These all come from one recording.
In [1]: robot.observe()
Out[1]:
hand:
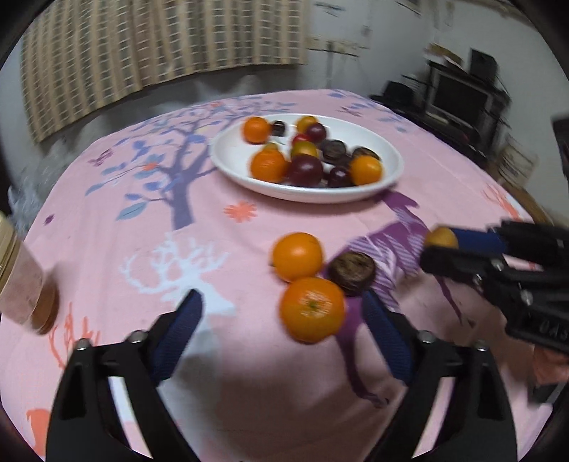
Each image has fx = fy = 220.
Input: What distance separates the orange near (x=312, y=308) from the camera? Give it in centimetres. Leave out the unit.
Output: 12.1
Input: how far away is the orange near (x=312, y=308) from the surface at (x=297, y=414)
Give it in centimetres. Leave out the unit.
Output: 7.0
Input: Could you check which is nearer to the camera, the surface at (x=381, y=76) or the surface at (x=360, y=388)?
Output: surface at (x=360, y=388)
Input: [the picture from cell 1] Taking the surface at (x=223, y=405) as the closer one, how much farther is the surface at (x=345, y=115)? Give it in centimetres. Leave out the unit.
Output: 35.7
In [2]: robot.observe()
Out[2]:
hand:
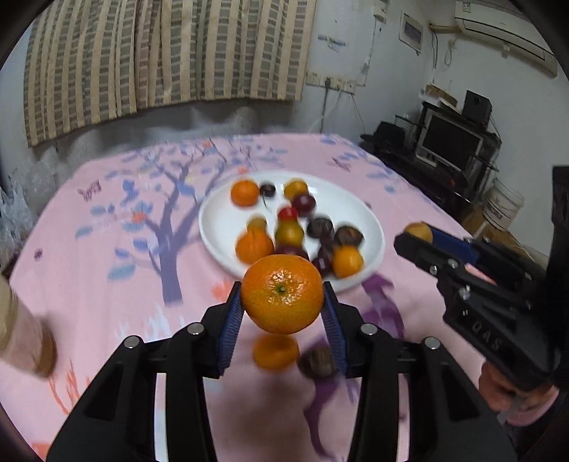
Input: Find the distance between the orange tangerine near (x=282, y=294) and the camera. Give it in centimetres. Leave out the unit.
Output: 9.6
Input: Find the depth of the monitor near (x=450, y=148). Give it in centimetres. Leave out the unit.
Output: 104.5
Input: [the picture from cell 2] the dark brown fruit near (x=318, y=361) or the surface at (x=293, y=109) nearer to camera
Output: dark brown fruit near (x=318, y=361)
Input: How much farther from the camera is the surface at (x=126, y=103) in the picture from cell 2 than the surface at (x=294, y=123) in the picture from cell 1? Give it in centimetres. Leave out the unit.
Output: 21.1
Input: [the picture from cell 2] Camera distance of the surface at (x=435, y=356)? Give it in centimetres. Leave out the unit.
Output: 5.2
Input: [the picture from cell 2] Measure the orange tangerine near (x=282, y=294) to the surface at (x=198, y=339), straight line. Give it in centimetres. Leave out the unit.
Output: 4.3
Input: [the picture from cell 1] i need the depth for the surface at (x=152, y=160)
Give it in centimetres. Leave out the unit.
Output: 30.6
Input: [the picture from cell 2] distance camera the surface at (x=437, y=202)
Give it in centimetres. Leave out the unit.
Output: 87.2
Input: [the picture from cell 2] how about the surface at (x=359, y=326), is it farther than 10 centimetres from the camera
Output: No
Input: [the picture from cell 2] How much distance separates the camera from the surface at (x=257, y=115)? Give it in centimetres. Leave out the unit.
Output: 99.3
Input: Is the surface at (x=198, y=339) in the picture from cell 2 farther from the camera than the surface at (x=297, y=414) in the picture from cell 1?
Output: No
